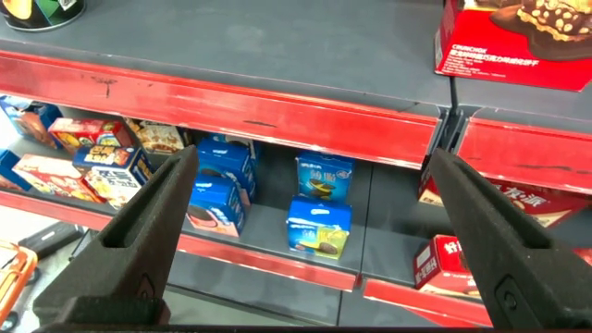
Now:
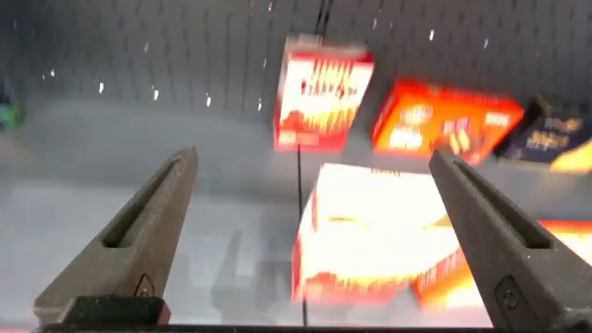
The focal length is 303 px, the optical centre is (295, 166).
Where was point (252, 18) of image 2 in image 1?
out of view
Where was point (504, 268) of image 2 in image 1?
on the gripper
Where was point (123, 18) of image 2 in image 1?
out of view
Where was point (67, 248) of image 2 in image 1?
[180, 18]
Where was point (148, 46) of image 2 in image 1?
out of view
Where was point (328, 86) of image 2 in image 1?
out of view
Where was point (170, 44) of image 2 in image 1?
out of view
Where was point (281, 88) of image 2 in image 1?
out of view
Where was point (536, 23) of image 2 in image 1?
out of view
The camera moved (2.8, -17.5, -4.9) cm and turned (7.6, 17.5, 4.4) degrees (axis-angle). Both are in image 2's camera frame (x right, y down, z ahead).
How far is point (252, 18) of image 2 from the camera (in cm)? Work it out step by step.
Same point in image 1: out of view, so can't triangulate
Depth by eye ≈ 37.7 cm
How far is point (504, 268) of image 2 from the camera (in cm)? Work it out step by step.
Same point in image 1: it moves with the camera, so can't triangulate
Depth by eye ≈ 8.0 cm
